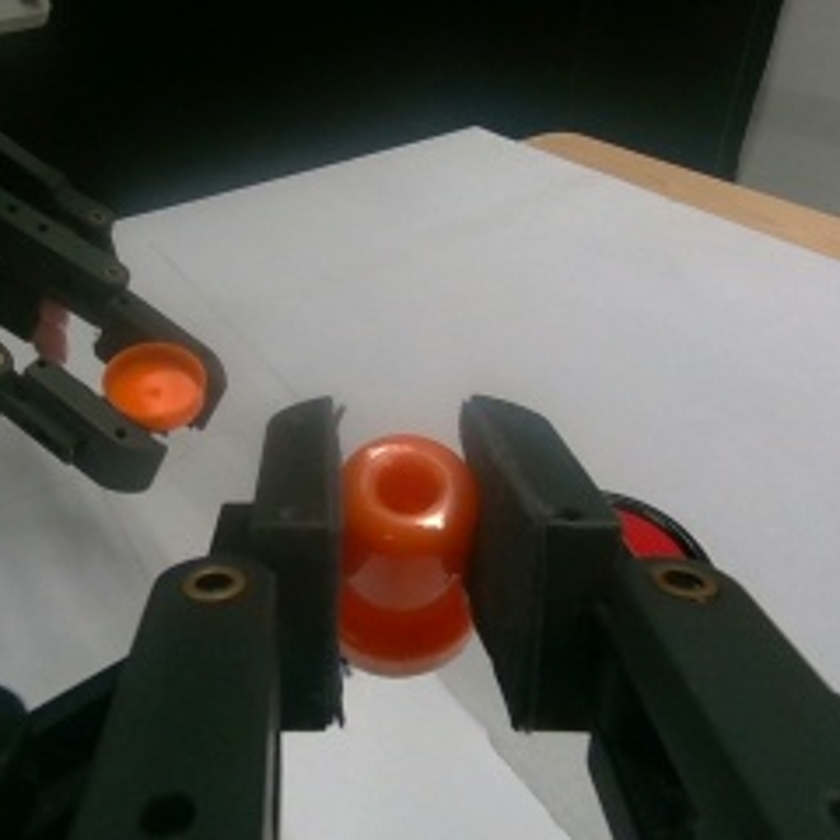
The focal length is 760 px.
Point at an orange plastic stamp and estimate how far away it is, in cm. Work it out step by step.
Location: (152, 372)
Opposite edges: (106, 386), (204, 386)
Size in pixels = 204 - 106 = 98 px
True size ≈ 2.5 cm
Depth = focal length × true size / size in pixels = 760 × 2.5 / 98 = 19.4 cm
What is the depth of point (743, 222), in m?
0.48
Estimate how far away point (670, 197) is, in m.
0.52
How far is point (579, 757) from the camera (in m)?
0.20
